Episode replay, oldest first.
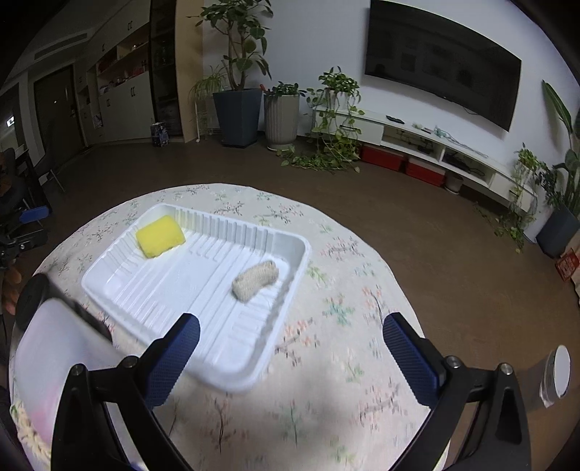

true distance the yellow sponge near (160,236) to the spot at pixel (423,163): 1819 mm.
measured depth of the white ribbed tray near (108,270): 245 mm.
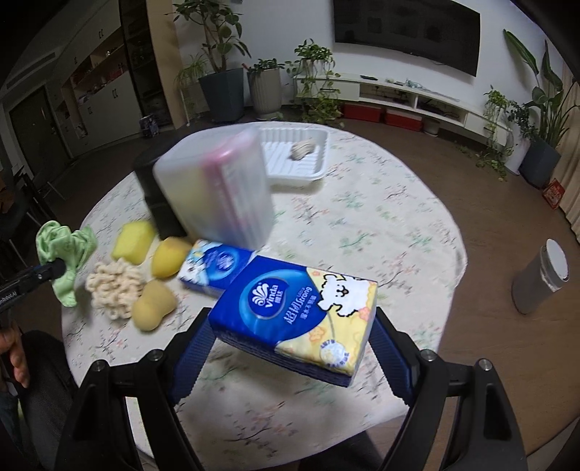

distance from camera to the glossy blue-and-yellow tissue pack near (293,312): 95 mm.
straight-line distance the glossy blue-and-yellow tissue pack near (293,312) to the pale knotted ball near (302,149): 345 mm.
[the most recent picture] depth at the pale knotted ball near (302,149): 369 mm.
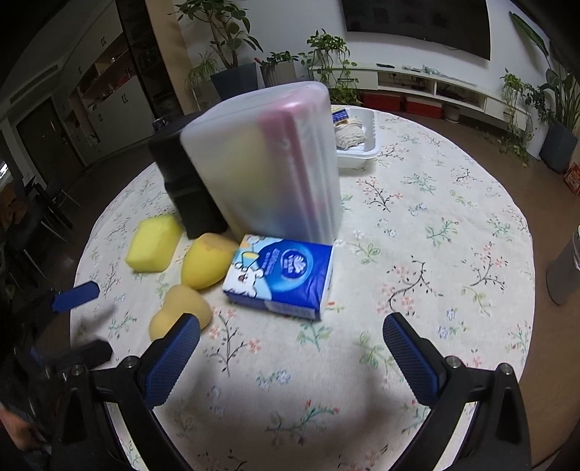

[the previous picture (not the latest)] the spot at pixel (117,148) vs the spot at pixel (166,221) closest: The spot at pixel (166,221).
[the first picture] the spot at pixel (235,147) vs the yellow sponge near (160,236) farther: The spot at pixel (235,147).
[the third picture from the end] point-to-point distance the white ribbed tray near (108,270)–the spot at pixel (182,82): 2313 mm.
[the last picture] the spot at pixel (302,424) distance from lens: 111 mm.
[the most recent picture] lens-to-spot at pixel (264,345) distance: 149 mm.
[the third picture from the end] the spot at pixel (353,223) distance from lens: 1102 mm.
